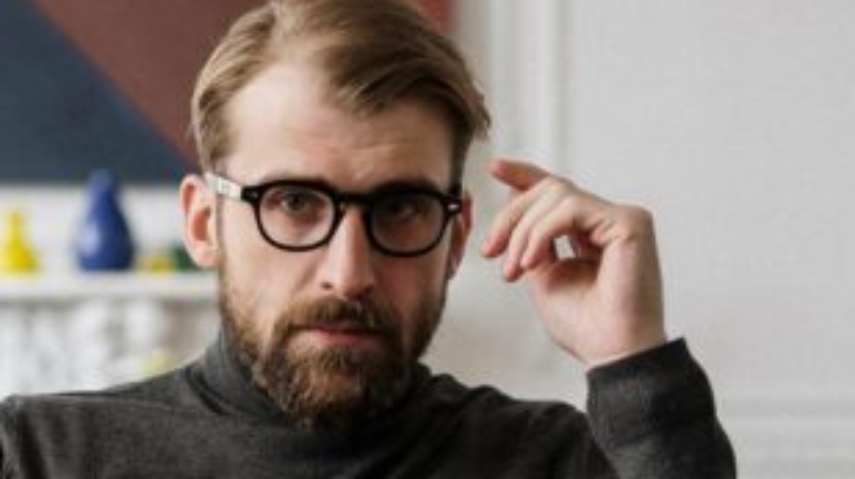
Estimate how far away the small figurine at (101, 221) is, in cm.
528.9
